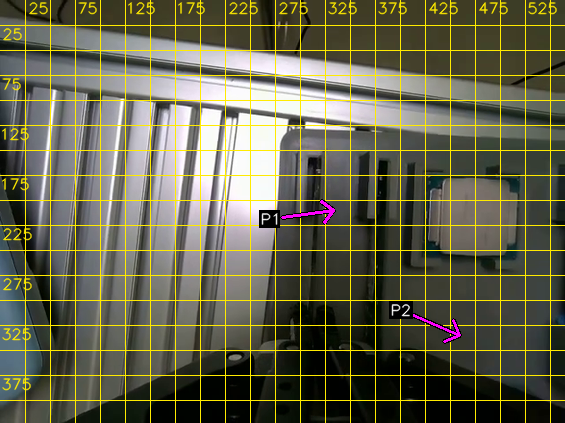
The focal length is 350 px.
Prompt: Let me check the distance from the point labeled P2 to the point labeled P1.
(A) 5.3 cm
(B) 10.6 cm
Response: B

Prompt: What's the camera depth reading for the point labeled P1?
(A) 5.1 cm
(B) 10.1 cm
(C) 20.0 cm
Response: C

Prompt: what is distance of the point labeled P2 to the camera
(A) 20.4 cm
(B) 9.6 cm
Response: A

